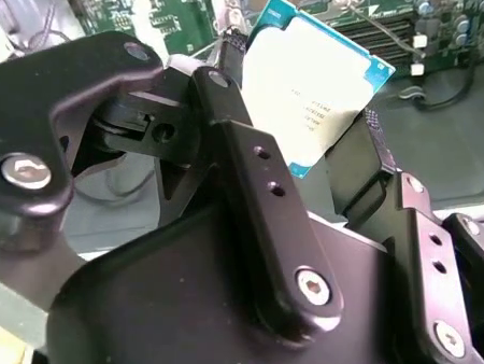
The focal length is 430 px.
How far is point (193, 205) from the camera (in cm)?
9.0
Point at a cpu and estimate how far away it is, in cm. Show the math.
Position in the image: (319, 71)
Edge pixels: (249, 41), (349, 125)
Apparent size = √((349 − 249)² + (125 − 41)²) = 131 px
Physical size ≈ 4.1 cm
Depth = focal length × physical size ÷ apparent size = 430 × 4.1 ÷ 131 = 13.5 cm
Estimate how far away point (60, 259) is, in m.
0.066
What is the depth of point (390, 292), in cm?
7.9
